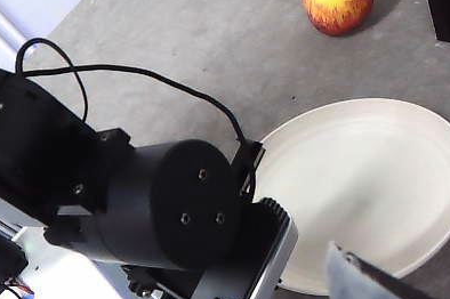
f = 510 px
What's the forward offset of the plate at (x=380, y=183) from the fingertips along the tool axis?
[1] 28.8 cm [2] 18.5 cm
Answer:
1
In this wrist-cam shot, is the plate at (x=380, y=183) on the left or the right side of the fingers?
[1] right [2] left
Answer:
1
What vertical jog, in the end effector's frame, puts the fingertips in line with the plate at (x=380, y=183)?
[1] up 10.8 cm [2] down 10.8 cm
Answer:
2
